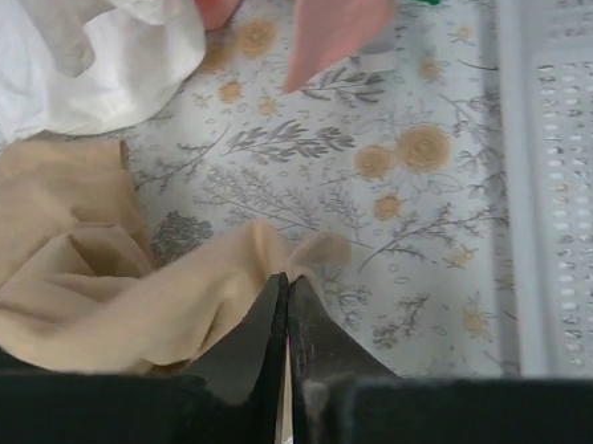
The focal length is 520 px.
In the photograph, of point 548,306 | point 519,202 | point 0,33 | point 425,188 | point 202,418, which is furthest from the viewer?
point 0,33

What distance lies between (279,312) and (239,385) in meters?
0.04

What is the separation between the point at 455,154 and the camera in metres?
0.41

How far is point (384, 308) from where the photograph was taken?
396 mm

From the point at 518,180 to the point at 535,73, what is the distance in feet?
0.52

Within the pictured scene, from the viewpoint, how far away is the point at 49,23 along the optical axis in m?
0.28

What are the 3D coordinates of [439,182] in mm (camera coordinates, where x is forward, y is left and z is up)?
(405, -111, 31)

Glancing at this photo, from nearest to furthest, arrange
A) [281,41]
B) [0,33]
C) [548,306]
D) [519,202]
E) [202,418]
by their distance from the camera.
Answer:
[202,418] < [519,202] < [548,306] < [281,41] < [0,33]

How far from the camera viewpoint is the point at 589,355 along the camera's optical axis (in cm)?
35.6

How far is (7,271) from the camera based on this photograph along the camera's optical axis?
38.8 centimetres

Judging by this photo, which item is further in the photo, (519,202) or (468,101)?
(468,101)

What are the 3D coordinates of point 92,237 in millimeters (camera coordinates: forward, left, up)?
(381, 151, -12)

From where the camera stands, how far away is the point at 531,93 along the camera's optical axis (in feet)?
1.31

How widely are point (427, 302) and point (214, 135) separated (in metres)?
0.23

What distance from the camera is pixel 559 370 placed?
358 millimetres

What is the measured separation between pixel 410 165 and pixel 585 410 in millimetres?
390

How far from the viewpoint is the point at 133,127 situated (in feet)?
1.56

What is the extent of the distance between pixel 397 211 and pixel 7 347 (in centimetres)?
29.4

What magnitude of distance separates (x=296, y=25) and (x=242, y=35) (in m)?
0.25

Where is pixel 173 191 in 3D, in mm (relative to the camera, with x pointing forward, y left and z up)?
(454, 108, 27)

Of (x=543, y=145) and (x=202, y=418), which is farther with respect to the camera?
(x=543, y=145)

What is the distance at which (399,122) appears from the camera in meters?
0.42

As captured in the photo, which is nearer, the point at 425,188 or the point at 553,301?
the point at 553,301
